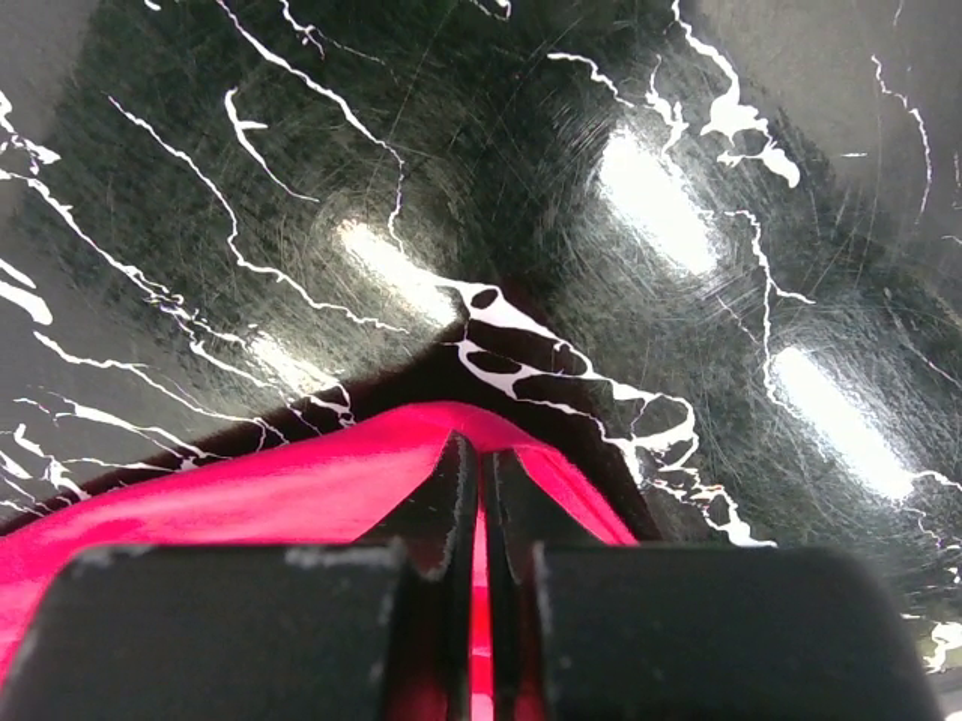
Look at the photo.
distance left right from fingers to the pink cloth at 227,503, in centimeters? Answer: left by 8.1 cm
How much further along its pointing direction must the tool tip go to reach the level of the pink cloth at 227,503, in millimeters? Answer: 6 mm
